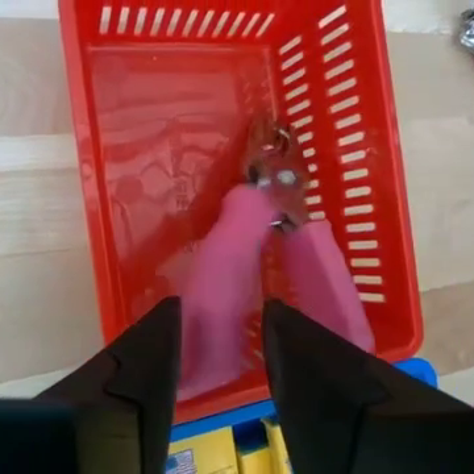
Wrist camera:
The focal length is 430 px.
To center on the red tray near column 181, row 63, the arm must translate left.
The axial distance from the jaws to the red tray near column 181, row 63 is 4.3 inches.
